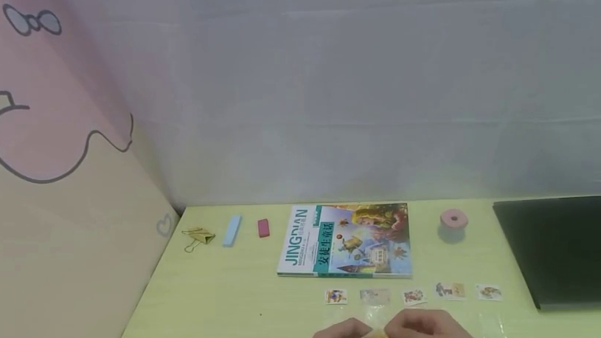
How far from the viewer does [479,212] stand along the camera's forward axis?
2.060 ft

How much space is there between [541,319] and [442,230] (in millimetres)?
204

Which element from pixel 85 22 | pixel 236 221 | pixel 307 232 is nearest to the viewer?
pixel 85 22

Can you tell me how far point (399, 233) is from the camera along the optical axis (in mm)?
623

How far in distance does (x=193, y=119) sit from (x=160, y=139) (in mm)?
94

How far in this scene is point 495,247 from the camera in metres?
0.570

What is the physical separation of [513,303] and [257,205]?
0.507 m

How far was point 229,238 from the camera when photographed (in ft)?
2.312

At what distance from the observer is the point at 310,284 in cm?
59.0

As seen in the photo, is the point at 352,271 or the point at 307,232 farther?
the point at 307,232

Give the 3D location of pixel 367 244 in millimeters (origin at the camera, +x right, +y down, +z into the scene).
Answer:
(120, 150, 618)

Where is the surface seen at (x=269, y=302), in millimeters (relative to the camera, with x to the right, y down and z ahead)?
(-51, 247, 581)

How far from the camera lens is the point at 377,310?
0.529 meters

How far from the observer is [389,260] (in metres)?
0.582

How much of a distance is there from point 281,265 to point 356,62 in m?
0.394

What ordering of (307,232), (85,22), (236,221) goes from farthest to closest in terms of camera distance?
(236,221)
(307,232)
(85,22)

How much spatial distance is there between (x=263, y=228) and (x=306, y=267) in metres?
0.141

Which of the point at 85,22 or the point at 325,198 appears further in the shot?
the point at 325,198

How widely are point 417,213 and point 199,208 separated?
1.524 feet

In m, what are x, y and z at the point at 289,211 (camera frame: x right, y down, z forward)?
(-0.022, 0.096, 0.713)

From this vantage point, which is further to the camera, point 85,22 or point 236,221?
point 236,221

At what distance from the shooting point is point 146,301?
24.73 inches

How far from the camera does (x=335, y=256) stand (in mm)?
612
